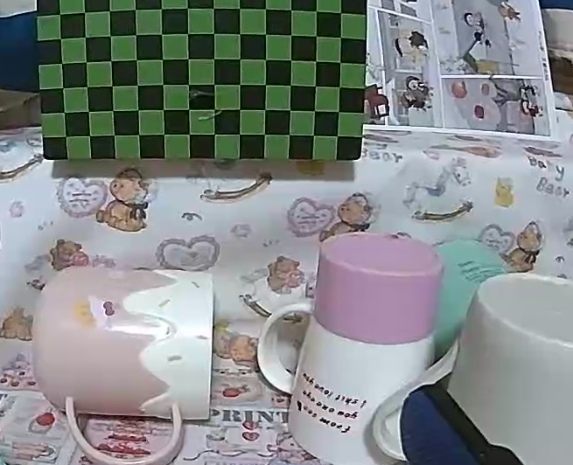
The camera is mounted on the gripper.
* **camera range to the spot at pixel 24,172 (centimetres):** 28.2
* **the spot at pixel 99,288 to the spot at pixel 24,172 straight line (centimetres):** 8.7
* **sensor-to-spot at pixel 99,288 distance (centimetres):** 26.1
